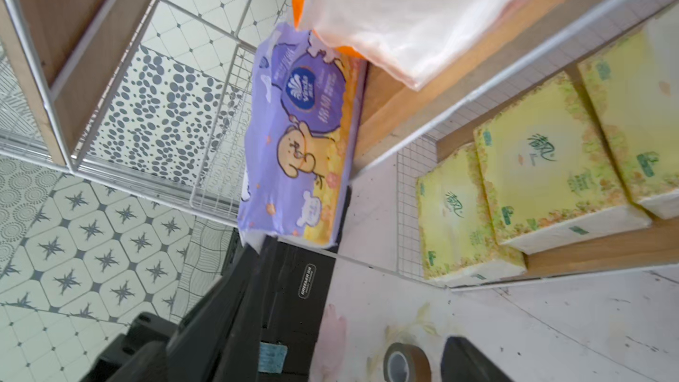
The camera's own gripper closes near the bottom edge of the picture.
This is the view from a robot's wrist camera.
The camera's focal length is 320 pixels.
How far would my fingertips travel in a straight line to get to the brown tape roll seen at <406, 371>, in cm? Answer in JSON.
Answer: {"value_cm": 35.3}
